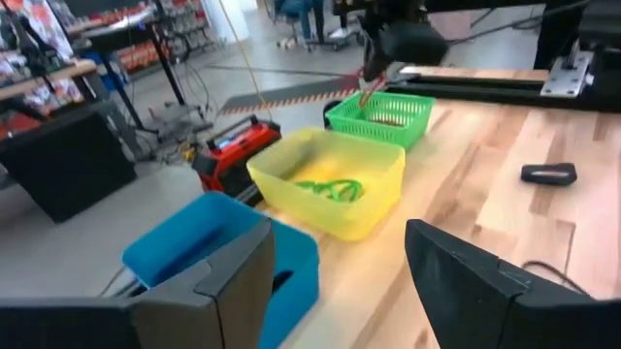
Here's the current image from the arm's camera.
To bring the blue bin @ (204, 227) to the green basket @ (389, 107), should the robot move it toward the left or the right side of the image?
Right
Is the yellow basket @ (317, 155) too wide to fit in the gripper, which opens to 30 centimetres?
No
In terms of the image's left and right, which way does the blue bin @ (204, 227) go to reach the yellow basket @ (317, 155)?
Right
